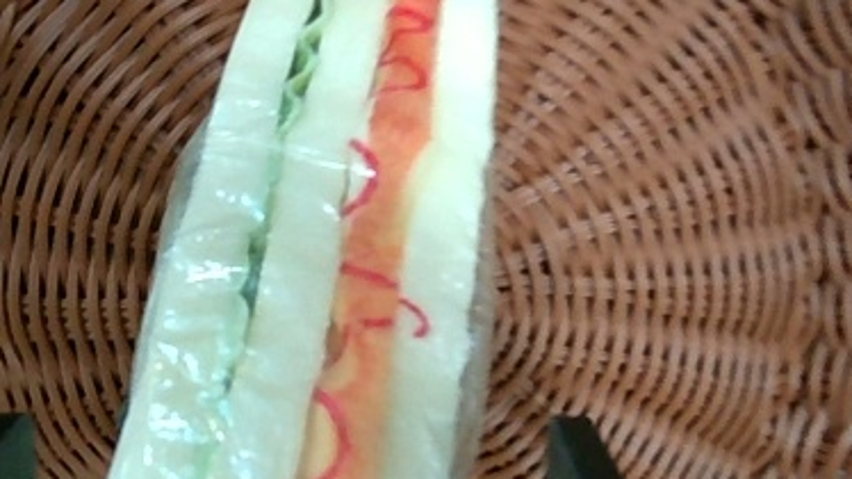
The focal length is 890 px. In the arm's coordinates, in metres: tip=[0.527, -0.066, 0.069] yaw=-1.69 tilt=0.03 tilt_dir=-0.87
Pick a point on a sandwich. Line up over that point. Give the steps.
Sandwich: pixel (324, 341)
Spot straight below the gripper: (298, 429)
Offset right in the image: about 0.006 m
Offset up in the image: about 0.026 m
Image right, in the arm's axes = (cos(yaw), sin(yaw)) = (cos(-1.69), sin(-1.69)) = (-0.119, -0.993)
Image up, in the arm's axes = (-sin(yaw), cos(yaw)) = (0.993, -0.119)
Move = offset right * image right + offset up * image up = 0.006 * (-0.119, -0.993) + 0.026 * (0.993, -0.119) = (0.025, -0.009) m
New position = tip + move = (0.527, -0.066) + (0.025, -0.009) = (0.552, -0.075) m
Distance to move = sqrt(0.025^2 + (-0.009)^2) = 0.027 m
Lined up already (within 0.02 m)? 0.027 >= 0.02, so no
